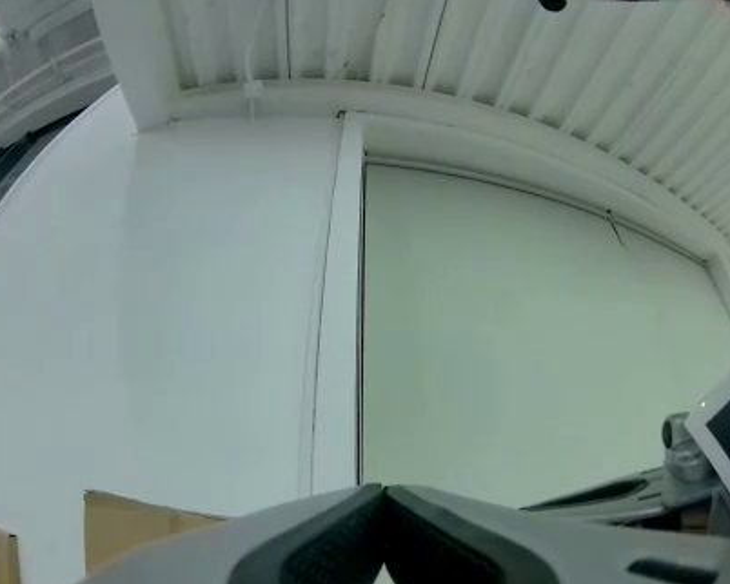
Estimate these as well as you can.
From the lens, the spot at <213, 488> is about 19 inches away.
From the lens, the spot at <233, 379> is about 25 inches away.
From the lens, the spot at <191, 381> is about 24 inches away.
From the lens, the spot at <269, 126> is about 55 inches away.
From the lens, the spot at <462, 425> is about 32 inches away.
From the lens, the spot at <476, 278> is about 48 inches away.
